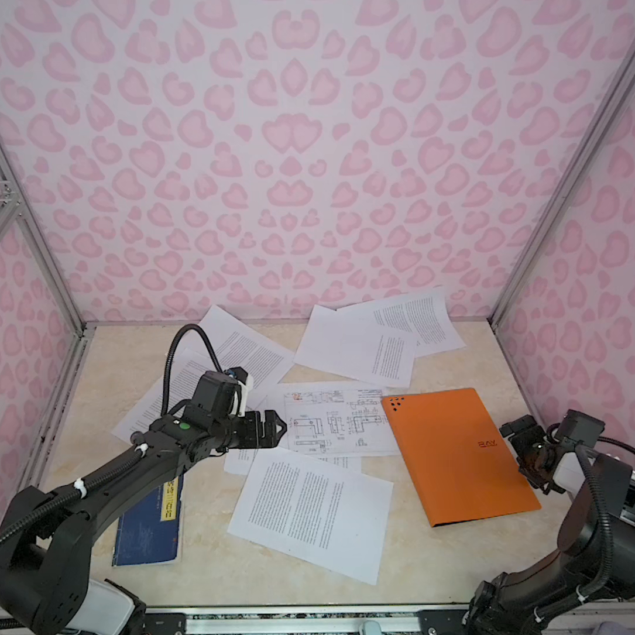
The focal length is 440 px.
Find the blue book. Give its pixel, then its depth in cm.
(149, 534), 85.4 cm
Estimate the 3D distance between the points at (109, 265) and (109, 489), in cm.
77.5
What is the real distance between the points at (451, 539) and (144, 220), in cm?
95.2
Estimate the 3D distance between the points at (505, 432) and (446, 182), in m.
0.550
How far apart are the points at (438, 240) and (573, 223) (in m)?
0.277
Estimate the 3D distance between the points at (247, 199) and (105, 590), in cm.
80.8
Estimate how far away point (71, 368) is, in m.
1.180
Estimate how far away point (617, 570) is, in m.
0.455
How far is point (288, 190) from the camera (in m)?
0.978
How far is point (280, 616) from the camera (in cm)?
78.0
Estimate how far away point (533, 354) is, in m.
1.117
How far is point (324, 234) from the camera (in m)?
1.066
